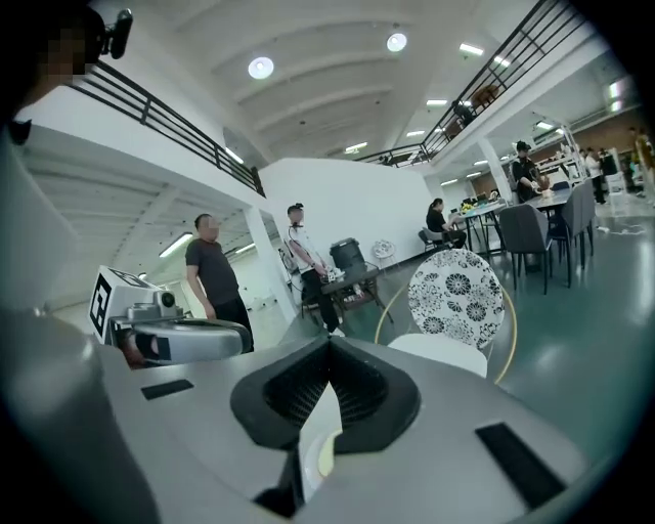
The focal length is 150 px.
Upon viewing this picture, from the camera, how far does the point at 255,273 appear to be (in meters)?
5.499

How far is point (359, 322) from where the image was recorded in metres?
1.912

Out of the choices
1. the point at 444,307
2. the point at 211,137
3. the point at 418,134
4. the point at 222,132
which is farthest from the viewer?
the point at 418,134

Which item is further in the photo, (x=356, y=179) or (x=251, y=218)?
(x=356, y=179)

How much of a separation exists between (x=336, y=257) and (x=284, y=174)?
233.7cm

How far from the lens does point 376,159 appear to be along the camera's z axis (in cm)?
462.5

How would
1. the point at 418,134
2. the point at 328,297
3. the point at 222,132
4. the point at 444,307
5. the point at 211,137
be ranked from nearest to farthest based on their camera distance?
the point at 444,307, the point at 328,297, the point at 211,137, the point at 222,132, the point at 418,134

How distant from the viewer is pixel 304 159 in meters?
3.241

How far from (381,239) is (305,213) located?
175.4 cm

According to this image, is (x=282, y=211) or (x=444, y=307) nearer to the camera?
(x=444, y=307)

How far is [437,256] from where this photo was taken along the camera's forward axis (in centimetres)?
55.9

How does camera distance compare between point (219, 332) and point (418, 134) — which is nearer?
point (219, 332)

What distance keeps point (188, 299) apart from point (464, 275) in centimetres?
747.7

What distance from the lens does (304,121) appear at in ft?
12.616

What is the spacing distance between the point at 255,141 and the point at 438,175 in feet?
20.964

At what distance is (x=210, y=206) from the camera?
2.372 m

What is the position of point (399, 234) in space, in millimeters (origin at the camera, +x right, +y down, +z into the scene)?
(1571, -584, 3241)

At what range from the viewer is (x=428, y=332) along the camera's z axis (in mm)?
583

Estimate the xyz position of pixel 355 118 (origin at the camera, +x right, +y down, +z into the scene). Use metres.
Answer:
(0.921, -4.908, 4.166)

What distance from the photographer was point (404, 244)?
324.8 cm

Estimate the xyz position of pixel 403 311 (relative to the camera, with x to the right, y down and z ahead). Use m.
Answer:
(0.978, 0.659, 1.859)

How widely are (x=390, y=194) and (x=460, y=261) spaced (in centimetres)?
324.8

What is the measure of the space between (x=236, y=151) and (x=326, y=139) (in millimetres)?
3193
